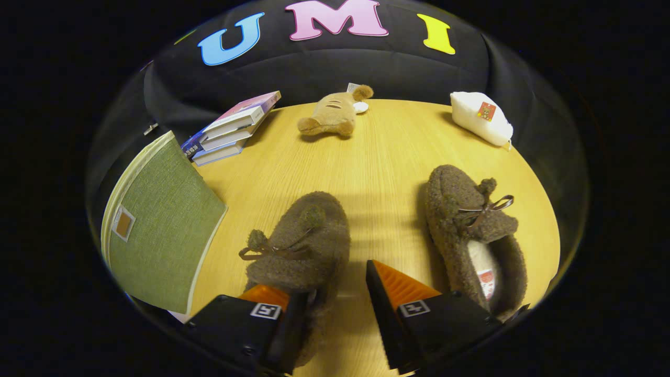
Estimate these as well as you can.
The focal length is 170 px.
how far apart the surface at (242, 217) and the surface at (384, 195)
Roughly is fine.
Roughly 21 cm.
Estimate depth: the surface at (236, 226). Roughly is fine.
22 cm or so.
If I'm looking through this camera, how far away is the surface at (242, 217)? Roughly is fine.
It's about 23 cm away.
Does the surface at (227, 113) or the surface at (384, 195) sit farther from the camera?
Farther: the surface at (227, 113)
